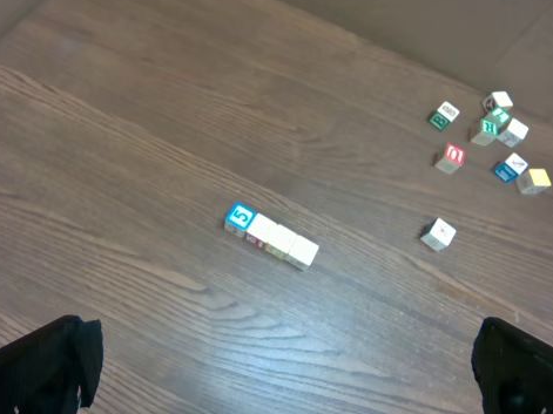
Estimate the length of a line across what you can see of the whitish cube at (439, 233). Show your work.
Actual size ≈ 3.9 cm
Endpoints: (430, 245), (447, 223)
Size in the image = √((447 − 430)² + (245 − 223)²) = 28 px
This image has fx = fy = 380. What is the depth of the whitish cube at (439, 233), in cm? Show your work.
Depth = focal length × actual size ÷ size in the image = 380 × 3.9 ÷ 28 = 52.9 cm
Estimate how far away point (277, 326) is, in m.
0.468
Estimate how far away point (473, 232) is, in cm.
57.3
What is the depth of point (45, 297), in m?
0.438
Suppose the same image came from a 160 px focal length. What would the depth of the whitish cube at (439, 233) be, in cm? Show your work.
Depth = focal length × actual size ÷ size in the image = 160 × 3.9 ÷ 28 = 22.3 cm
